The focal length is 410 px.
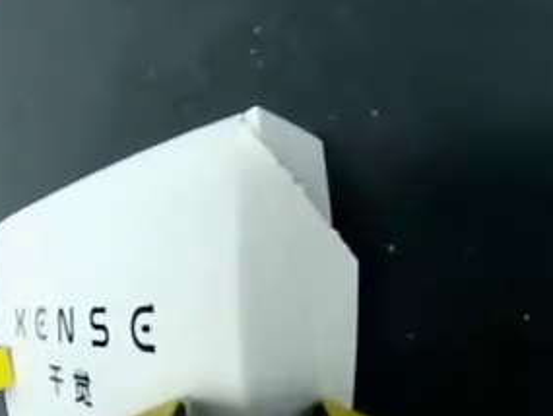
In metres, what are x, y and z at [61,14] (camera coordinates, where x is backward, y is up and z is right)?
(-0.290, 0.174, -0.182)

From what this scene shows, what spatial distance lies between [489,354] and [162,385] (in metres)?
0.100

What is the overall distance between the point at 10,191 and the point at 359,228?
30.5cm

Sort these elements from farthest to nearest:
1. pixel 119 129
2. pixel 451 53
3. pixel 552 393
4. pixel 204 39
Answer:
pixel 119 129 > pixel 204 39 > pixel 451 53 > pixel 552 393

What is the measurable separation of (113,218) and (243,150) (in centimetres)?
5.6

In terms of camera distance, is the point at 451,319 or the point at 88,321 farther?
the point at 88,321

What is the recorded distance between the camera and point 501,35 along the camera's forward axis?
0.113m

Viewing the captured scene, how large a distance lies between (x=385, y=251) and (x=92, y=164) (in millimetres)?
178

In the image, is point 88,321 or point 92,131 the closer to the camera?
point 88,321

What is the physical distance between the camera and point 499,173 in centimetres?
11.1

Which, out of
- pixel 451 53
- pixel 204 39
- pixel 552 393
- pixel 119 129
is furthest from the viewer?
pixel 119 129

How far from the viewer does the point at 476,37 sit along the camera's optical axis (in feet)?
0.388

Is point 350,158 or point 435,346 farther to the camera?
point 350,158

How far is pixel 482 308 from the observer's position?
4.30 inches

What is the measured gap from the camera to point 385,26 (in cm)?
13.7

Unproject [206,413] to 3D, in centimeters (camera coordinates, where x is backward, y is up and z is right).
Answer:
(-10.0, -5.6, -1.9)

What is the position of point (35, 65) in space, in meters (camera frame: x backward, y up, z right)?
(-0.302, 0.133, -0.210)

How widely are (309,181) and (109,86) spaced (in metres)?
0.159

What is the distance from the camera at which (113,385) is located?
12.3 centimetres

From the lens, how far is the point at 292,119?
0.153 metres

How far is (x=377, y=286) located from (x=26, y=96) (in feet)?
1.093

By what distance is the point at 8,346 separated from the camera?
179mm

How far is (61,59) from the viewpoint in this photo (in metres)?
0.272
